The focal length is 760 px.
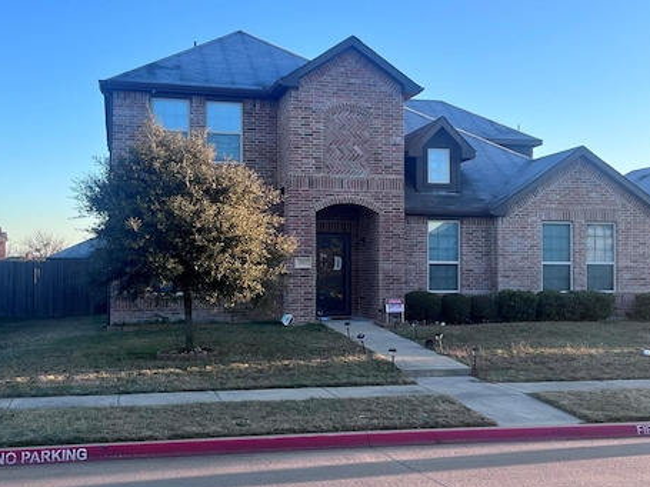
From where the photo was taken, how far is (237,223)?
13401 millimetres

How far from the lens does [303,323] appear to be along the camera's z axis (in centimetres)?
1862

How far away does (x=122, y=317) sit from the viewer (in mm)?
18864

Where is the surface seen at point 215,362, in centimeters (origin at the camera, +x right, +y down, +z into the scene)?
(-194, 209, 1357)

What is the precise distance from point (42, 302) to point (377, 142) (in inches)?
531

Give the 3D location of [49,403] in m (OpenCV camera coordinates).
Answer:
(-3.65, 2.12, 10.27)

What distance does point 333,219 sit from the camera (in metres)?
20.6

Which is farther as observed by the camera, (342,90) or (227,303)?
(342,90)

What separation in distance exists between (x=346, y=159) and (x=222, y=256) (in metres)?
6.40

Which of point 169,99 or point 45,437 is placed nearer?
point 45,437

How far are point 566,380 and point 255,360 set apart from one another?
5365 mm

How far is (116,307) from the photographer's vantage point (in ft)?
61.9

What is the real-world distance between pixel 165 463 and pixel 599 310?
1477 cm

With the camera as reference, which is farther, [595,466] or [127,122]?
[127,122]

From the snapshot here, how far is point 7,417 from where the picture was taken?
9314mm

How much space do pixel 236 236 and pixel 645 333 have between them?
10.3 m

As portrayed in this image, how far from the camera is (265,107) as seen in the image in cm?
1970

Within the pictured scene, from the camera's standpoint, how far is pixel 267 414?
31.3 ft

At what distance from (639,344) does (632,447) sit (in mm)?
8113

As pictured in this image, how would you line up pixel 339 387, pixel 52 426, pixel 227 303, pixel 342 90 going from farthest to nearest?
pixel 342 90 → pixel 227 303 → pixel 339 387 → pixel 52 426

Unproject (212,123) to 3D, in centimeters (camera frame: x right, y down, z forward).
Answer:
(-287, -306, 1946)

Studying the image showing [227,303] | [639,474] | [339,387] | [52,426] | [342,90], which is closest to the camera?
[639,474]

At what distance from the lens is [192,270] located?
1349 centimetres
